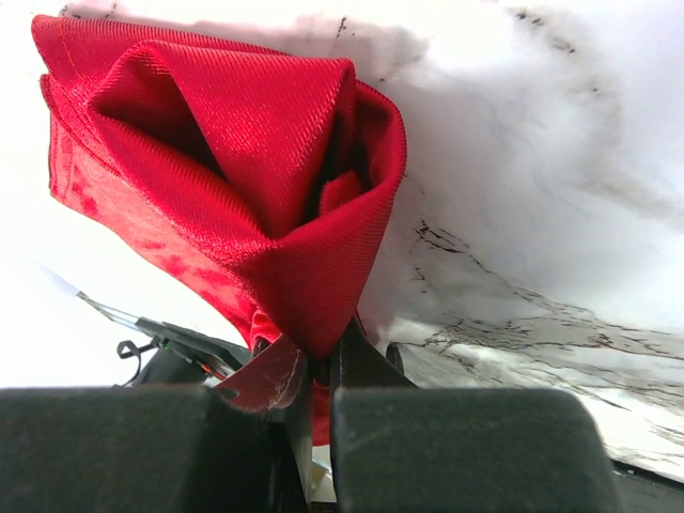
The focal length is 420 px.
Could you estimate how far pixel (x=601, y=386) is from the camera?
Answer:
Roughly 12.3 centimetres from the viewpoint.
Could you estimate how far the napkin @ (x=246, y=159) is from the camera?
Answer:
Roughly 7.7 centimetres from the viewpoint.
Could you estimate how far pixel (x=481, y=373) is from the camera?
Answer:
Roughly 15.7 centimetres from the viewpoint.
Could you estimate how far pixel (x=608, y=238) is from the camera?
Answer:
Roughly 8.1 centimetres from the viewpoint.
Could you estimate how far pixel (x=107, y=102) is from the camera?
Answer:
Roughly 8.5 centimetres from the viewpoint.
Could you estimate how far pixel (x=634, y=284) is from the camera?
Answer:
Roughly 8.7 centimetres from the viewpoint.
